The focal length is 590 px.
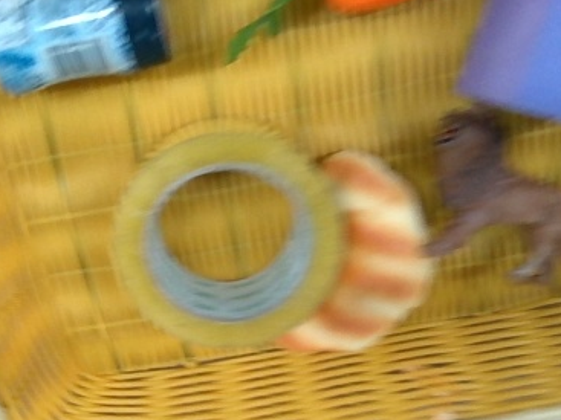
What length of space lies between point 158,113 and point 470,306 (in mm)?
212

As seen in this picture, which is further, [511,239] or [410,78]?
[511,239]

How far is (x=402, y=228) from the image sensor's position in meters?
0.308

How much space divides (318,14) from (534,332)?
0.214m

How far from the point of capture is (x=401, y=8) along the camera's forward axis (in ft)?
1.014

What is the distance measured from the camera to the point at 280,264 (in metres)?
0.324

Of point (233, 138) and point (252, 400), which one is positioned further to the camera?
point (252, 400)

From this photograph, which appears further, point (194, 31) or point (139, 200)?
point (194, 31)

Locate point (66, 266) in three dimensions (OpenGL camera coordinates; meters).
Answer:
(-0.124, -0.033, -0.333)

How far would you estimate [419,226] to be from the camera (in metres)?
0.313

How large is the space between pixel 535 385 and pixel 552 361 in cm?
1.9

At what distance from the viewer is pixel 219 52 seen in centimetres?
30.7

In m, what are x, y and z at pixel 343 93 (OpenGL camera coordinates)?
(0.032, 0.060, -0.319)

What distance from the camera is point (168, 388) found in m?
0.349

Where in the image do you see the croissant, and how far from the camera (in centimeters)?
(372,272), 31.1 centimeters

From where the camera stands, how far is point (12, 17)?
0.812ft

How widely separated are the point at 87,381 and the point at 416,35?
0.271 metres

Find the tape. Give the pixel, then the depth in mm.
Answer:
[226,237], 337 mm

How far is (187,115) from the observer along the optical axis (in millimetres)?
316
